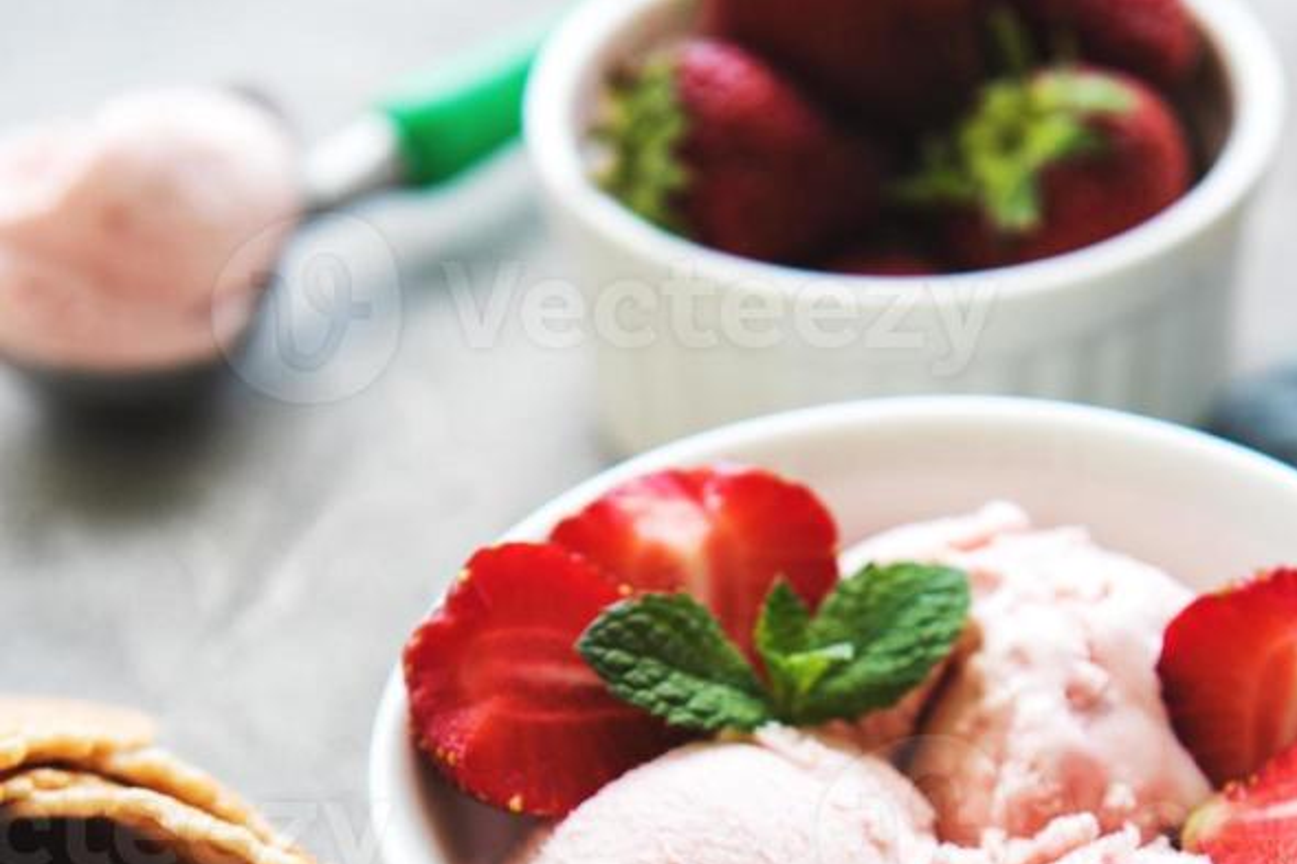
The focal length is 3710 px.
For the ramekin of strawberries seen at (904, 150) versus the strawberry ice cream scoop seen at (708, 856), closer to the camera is the strawberry ice cream scoop.
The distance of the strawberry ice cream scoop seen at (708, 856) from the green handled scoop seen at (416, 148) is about 22.5 cm.
